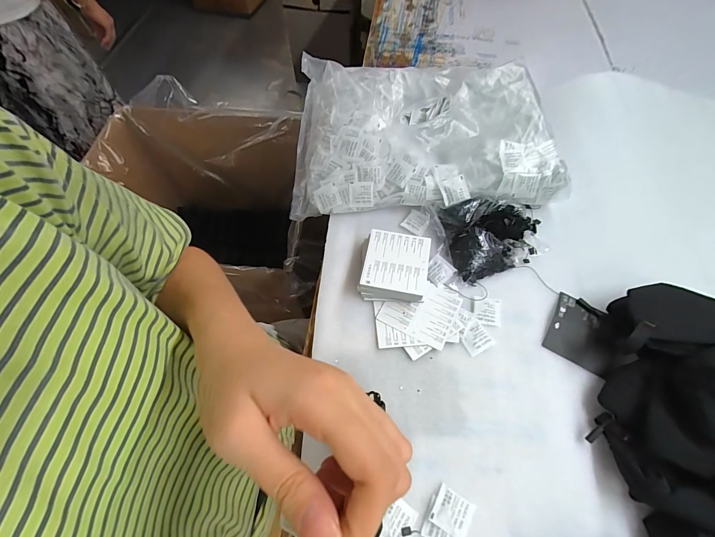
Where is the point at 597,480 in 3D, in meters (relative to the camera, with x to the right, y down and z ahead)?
(0.279, 0.247, 0.382)

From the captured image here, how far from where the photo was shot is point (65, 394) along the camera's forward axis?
0.169 meters

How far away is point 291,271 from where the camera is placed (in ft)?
2.289

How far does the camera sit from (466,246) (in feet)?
1.663

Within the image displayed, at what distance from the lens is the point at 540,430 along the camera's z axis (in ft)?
1.349

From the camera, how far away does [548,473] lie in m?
0.386

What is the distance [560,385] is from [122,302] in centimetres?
49.6

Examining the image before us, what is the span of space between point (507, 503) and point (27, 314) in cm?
46.4

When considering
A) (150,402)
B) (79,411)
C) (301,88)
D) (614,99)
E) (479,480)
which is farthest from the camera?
(301,88)

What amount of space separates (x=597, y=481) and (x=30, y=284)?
547mm

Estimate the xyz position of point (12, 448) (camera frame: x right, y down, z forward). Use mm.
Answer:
(-160, 84, 152)

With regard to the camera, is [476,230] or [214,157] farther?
[214,157]

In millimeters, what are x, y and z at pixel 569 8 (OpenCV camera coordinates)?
(599, -737, 929)

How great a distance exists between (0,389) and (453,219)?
50.5 centimetres

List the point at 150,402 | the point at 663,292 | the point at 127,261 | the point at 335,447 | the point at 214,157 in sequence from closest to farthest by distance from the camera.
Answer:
the point at 335,447 → the point at 150,402 → the point at 127,261 → the point at 663,292 → the point at 214,157

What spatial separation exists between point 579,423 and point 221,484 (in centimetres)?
41.6

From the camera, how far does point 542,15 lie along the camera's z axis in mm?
953

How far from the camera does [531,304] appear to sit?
49.3cm

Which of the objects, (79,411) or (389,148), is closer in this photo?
(79,411)

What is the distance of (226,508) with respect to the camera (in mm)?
271

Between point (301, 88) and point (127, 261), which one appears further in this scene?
point (301, 88)

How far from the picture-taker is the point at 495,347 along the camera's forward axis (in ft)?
1.507

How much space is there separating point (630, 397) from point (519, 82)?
0.586 m
